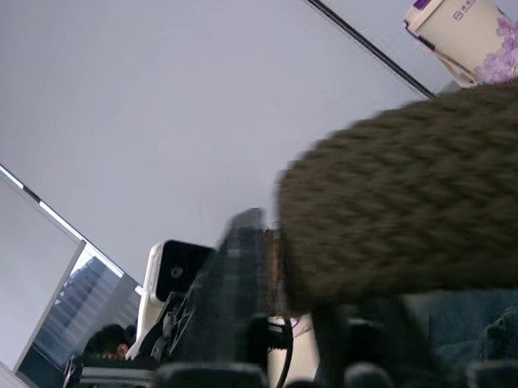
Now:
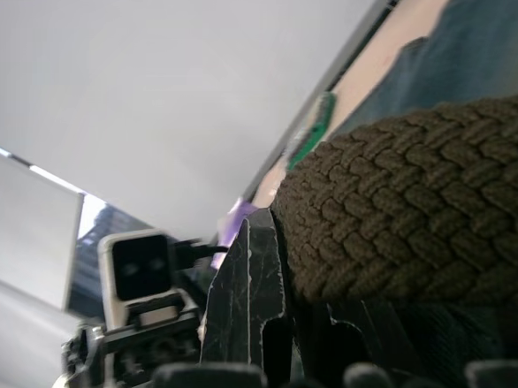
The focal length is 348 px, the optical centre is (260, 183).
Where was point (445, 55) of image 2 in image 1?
out of view
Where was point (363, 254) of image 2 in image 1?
on the gripper
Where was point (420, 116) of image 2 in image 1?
on the gripper
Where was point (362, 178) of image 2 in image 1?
on the gripper
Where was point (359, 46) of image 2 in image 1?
hidden
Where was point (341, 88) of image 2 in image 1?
hidden
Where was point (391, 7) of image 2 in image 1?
hidden
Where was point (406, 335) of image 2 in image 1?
on the gripper
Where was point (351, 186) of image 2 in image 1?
on the gripper
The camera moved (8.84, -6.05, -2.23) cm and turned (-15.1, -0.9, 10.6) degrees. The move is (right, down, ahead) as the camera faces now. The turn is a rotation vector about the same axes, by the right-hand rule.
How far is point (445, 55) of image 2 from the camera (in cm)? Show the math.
In image 1: out of view, so can't triangulate
Depth by eye ~ 29.3 cm
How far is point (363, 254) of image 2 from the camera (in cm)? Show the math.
In image 1: it moves with the camera, so can't triangulate
Depth by eye ~ 5.8 cm
